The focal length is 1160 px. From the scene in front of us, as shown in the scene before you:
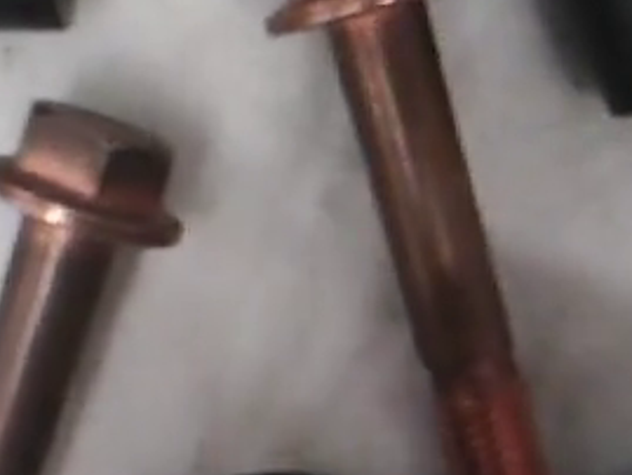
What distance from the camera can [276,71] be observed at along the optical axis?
0.124 meters

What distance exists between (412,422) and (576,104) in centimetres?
3.9

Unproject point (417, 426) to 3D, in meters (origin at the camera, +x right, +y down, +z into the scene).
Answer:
(0.011, 0.021, 0.130)

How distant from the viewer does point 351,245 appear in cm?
12.7

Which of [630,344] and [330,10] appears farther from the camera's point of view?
[630,344]

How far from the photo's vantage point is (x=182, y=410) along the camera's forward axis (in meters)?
0.129

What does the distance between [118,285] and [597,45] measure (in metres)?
0.055

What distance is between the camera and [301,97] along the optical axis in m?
0.125

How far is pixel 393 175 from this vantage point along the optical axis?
0.112 meters

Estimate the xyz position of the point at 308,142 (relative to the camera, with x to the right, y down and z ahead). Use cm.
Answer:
(-0.1, -1.0, 12.5)

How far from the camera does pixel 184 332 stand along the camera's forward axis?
5.02 inches

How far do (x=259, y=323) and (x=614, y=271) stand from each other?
0.129 ft

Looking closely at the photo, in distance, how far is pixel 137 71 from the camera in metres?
0.124

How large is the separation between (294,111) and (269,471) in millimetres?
40

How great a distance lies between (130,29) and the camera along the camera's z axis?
0.403 feet

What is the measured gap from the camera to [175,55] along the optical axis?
0.406 ft

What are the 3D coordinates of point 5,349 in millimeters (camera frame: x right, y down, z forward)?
(-30, 11, 112)
